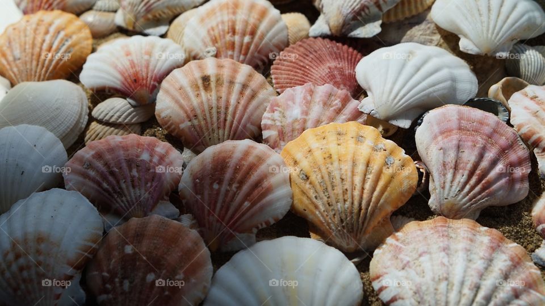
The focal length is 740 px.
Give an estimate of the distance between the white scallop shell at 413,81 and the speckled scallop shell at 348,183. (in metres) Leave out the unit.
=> 0.06
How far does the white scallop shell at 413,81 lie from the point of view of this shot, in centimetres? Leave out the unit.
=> 33
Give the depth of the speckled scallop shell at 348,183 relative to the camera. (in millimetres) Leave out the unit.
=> 310
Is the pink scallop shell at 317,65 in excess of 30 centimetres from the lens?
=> Yes.
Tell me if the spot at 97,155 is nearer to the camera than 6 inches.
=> No.
